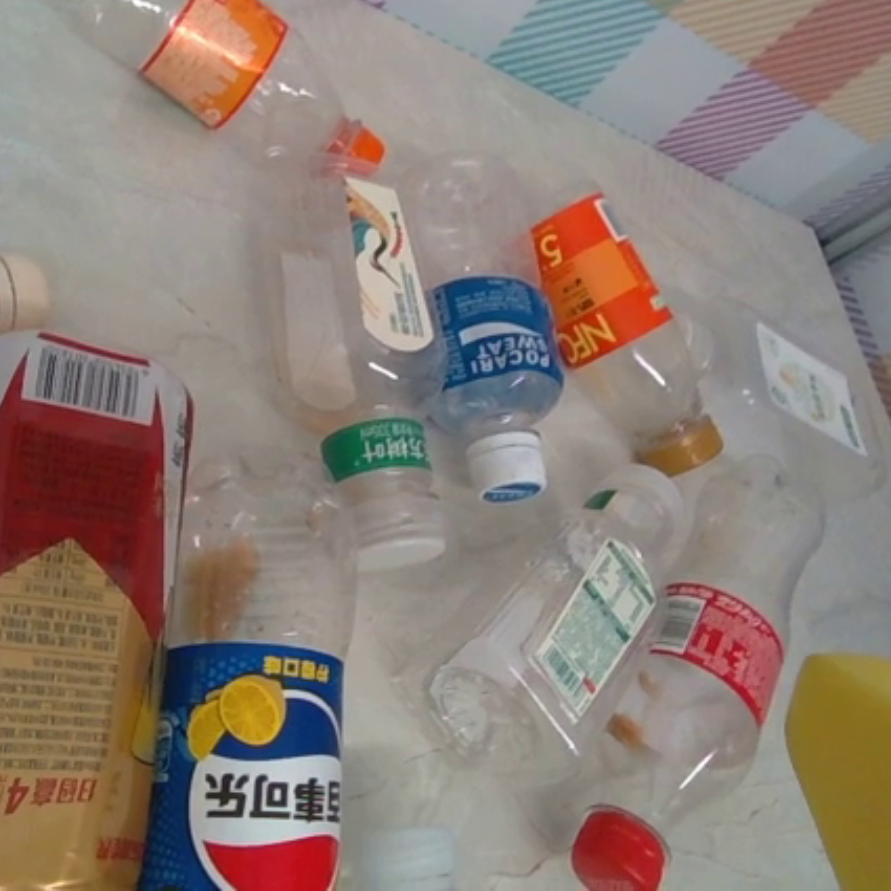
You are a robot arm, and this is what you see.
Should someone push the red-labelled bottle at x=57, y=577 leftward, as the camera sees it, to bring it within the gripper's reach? No.
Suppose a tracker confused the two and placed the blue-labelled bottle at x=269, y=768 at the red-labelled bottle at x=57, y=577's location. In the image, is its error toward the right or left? Left.
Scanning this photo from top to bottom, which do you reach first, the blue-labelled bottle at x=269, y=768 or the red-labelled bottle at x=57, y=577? The red-labelled bottle.
